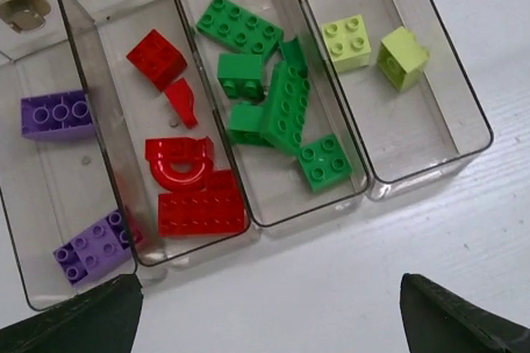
Input: From the camera's perspective, should a hand pushing the small green lego at pixel x=403, y=58 sideways away from the gripper start on its right or left side?
a: right b: left
Output: b
Input: Suppose someone rolled the green brick at pixel x=230, y=24 directly at the purple brick at pixel x=52, y=116. Would it head toward the left or right of the photo?
a: right b: left
Output: b
Input: In standard pixel coordinates, does the purple brick at pixel x=52, y=116 have a larger x-coordinate than the green brick at pixel x=230, y=24?
a: yes b: no
Output: b
Input: Because of the small green lego at pixel x=403, y=58, which side of the frame is the risky lane, left or right?
a: right b: left
Output: a
